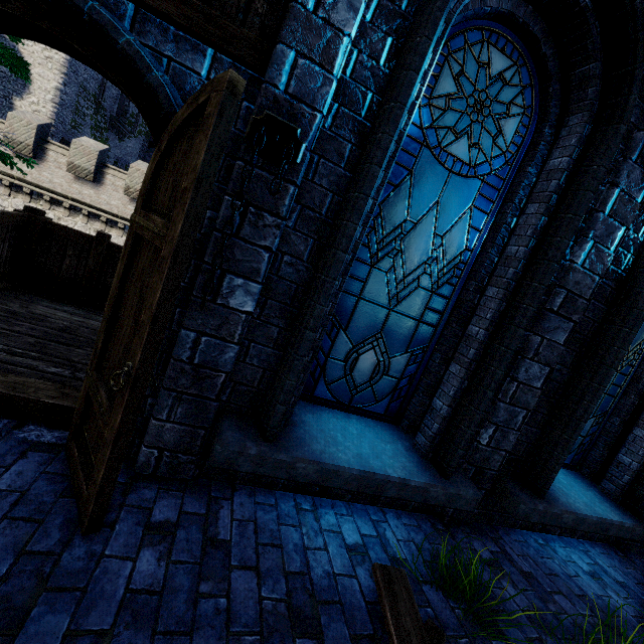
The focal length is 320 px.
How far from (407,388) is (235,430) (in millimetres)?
1859

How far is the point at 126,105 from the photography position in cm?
3297

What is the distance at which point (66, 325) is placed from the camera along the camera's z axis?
4.35m

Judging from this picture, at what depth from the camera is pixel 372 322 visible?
3.14m

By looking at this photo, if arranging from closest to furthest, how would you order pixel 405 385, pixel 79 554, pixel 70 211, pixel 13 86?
pixel 79 554 < pixel 405 385 < pixel 70 211 < pixel 13 86

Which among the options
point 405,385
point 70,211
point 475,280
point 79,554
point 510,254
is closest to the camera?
point 79,554

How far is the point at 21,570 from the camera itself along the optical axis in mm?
1640

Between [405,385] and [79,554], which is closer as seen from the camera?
[79,554]

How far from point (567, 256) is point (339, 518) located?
10.4 feet

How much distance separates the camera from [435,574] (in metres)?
2.67

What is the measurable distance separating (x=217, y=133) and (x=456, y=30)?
246 cm

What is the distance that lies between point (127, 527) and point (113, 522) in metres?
0.09

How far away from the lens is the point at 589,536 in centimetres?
421

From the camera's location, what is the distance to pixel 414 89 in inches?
81.0

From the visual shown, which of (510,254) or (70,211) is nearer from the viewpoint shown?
(510,254)

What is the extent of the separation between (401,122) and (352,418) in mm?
2576

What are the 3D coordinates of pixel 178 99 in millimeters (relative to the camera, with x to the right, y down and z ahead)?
(-911, -1417, 2047)

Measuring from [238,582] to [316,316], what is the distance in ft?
5.72

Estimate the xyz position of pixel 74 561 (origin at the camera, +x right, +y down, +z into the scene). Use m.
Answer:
(-1.35, 1.31, 1.76)

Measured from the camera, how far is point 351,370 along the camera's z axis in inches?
127

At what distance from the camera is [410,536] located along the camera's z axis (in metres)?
2.98

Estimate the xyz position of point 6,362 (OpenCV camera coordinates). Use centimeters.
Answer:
(-310, 40, 317)

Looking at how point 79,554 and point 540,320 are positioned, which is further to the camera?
point 540,320
